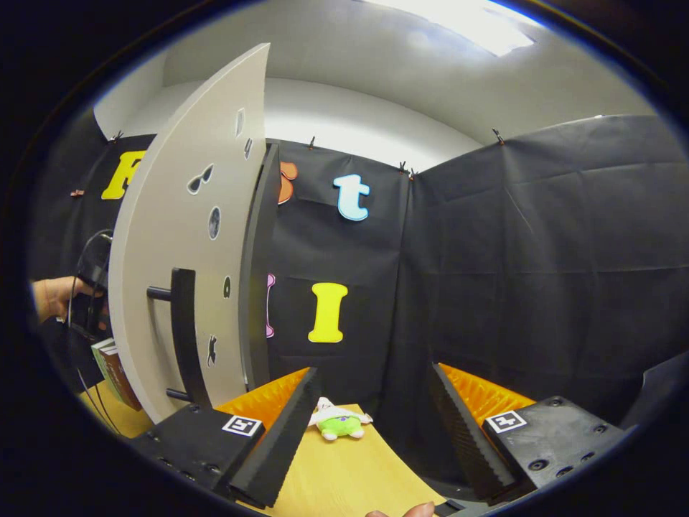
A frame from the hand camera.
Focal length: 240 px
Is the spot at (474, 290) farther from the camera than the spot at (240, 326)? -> Yes
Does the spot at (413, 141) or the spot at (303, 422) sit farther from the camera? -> The spot at (413, 141)
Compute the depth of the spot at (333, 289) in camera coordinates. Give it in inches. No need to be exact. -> 43 in
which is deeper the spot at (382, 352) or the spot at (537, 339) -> The spot at (382, 352)
